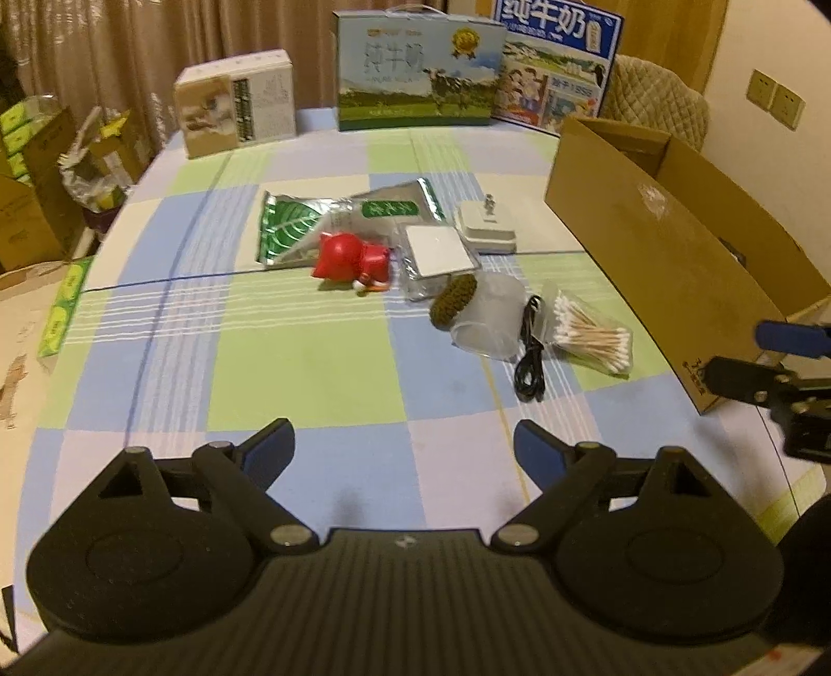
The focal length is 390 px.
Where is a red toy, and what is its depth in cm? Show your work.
Pixel: (347, 259)
Opposite edges: (319, 253), (389, 269)
Size in pixels = √((389 − 319)² + (269 − 253)²) = 72 px
Real size ≈ 6.3 cm
Distance from the camera = focal length × real size ÷ size in pixels = 390 × 6.3 ÷ 72 = 34.1 cm
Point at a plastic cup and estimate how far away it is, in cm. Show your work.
Pixel: (486, 327)
Opposite edges: (464, 307), (521, 321)
Size in pixels = √((521 − 464)² + (321 − 307)²) = 59 px
Real size ≈ 4.9 cm
Distance from the camera = focal length × real size ÷ size in pixels = 390 × 4.9 ÷ 59 = 32.4 cm
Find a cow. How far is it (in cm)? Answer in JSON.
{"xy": [442, 85], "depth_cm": 54.0}
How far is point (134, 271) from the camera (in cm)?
34.7
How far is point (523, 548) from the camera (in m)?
0.06
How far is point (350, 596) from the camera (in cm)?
4.7
